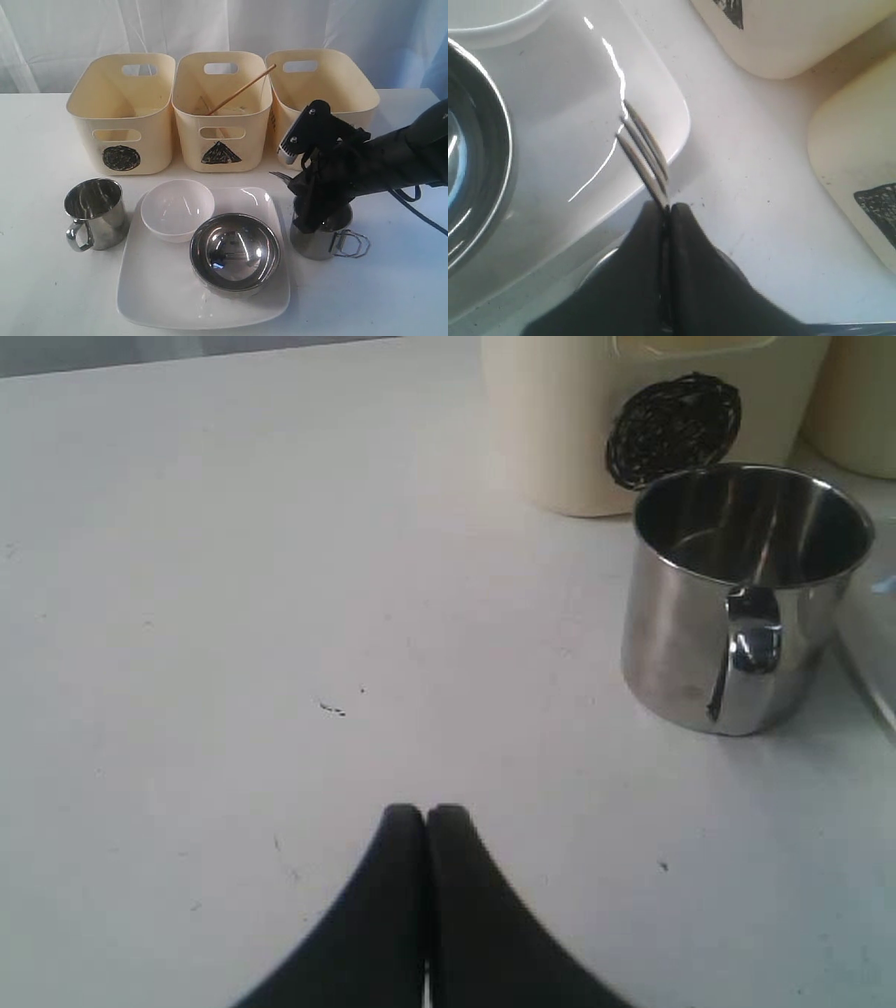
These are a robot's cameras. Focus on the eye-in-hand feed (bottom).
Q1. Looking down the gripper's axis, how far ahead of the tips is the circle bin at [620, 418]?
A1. 29.2 cm

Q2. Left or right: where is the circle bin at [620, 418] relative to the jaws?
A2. right

